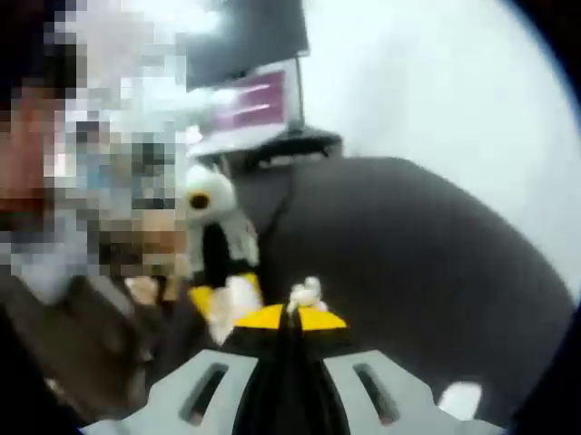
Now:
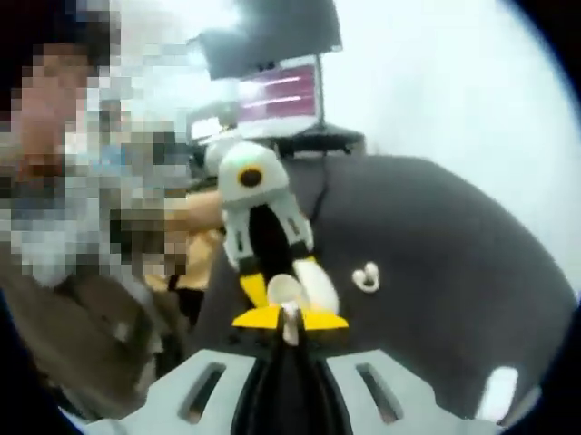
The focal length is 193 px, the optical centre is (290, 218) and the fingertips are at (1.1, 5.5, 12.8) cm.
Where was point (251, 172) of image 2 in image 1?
[198, 197]
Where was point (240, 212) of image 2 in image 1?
[195, 231]
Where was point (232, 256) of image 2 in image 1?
[190, 271]
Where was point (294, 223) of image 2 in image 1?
[240, 240]
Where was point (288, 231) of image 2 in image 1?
[233, 248]
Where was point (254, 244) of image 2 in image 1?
[208, 259]
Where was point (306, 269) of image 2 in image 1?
[240, 285]
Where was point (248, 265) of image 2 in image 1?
[199, 278]
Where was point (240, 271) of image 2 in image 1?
[194, 284]
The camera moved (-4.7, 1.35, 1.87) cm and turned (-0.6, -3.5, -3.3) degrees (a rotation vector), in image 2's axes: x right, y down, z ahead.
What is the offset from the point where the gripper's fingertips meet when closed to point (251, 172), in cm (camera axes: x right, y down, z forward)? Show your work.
Same point in image 1: (198, 197)
Lens distortion: too large to triangulate
Depth by eye ≈ 17.6 cm
Right of the camera ≈ -3.7 cm
Down from the camera ≈ -4.4 cm
Offset = (right, down, depth) − fingertips = (-3.7, -4.4, 17.6) − (1.1, 5.5, 12.8) = (-4.8, -9.9, 4.8) cm
Between the fingers? no
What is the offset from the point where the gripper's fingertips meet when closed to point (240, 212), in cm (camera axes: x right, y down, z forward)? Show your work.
Same point in image 1: (195, 231)
Lens distortion: too large to triangulate
Depth by eye ≈ 21.0 cm
Right of the camera ≈ -5.6 cm
Down from the camera ≈ -0.7 cm
Offset = (right, down, depth) − fingertips = (-5.6, -0.7, 21.0) − (1.1, 5.5, 12.8) = (-6.7, -6.2, 8.2) cm
Between the fingers? no
